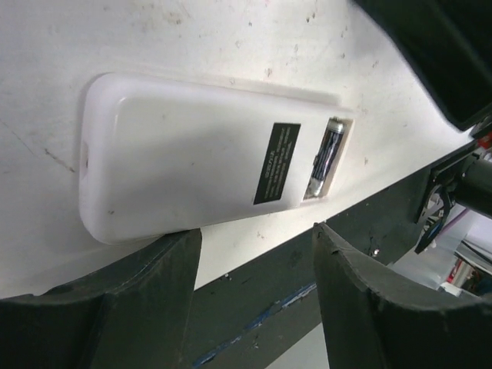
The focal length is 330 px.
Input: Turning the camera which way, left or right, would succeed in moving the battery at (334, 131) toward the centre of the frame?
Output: right
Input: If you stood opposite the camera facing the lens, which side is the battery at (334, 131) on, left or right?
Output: left
